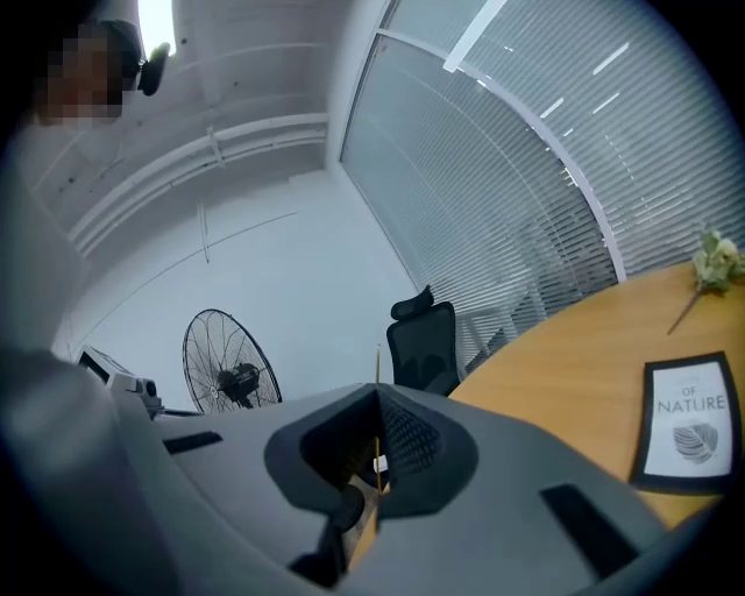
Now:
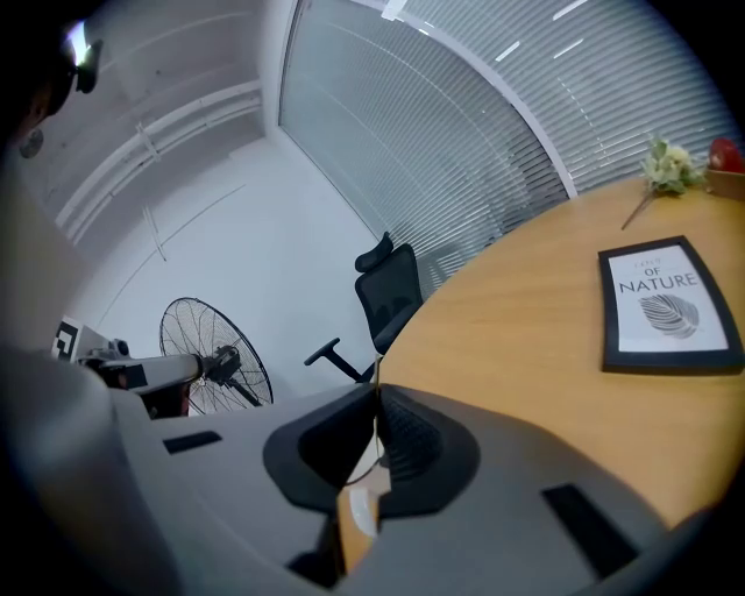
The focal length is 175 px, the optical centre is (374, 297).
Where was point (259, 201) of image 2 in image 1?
[309, 230]
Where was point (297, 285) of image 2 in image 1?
[330, 319]
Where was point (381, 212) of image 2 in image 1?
[424, 262]
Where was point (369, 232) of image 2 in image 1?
[410, 280]
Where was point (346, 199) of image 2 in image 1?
[392, 245]
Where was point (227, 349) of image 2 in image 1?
[249, 368]
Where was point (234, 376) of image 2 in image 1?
[249, 397]
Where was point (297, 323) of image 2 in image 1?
[321, 356]
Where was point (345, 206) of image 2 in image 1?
[390, 251]
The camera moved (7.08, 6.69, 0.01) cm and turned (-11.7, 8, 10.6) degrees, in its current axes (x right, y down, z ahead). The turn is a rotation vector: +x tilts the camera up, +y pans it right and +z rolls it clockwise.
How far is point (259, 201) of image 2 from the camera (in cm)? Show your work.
In image 1: (309, 230)
Lens distortion: too large to triangulate
Estimated depth ≈ 111.7 cm
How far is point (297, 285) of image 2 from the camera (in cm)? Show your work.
In image 1: (330, 319)
Lens distortion: small
Corrected for the turn = (330, 319) rotated by (11.7, -8, -10.6) degrees = (305, 294)
Disparity in y = 294 − 285 = 9 px, too small to triangulate
Estimated depth ≈ 116.5 cm
